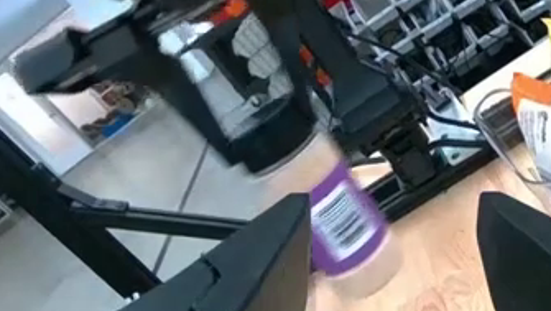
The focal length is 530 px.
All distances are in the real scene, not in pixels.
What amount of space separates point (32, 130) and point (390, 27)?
3924 mm

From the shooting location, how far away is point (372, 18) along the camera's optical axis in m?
2.162

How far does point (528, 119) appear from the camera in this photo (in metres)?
0.387

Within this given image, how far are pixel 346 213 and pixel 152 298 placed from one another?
0.227 meters

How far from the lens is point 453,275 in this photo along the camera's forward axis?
0.492 meters

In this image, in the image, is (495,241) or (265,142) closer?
(495,241)

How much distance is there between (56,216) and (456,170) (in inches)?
17.90

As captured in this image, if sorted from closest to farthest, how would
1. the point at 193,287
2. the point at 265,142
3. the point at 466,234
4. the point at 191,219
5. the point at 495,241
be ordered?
the point at 193,287 < the point at 495,241 < the point at 265,142 < the point at 466,234 < the point at 191,219

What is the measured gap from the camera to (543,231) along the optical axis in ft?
0.264

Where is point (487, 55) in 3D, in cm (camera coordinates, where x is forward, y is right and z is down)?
(214.1, 90.1, -42.4)

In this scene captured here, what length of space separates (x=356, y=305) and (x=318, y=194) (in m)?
0.315

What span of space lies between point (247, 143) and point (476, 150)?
1.302 ft

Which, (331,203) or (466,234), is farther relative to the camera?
(466,234)

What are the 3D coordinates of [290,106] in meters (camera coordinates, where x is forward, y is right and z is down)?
(0.278, 0.009, -0.026)

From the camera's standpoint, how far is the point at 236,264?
0.245 feet

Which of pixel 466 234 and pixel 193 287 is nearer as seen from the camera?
pixel 193 287

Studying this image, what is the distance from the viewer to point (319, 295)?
24.26 inches

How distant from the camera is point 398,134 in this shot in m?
0.589

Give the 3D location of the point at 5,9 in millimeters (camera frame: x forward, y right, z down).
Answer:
(4733, -2268, -1252)

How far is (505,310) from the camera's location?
89 mm

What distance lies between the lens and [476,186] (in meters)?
0.569

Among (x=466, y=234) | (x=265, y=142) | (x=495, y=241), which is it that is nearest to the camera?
(x=495, y=241)

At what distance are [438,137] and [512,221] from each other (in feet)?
1.882
